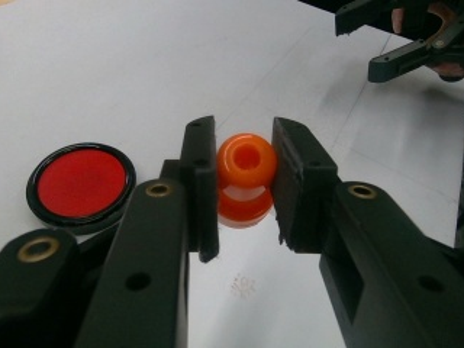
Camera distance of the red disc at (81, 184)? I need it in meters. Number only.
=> 0.205
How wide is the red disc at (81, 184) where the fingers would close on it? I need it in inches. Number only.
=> 2.2
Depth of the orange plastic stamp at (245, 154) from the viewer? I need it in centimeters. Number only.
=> 10.4
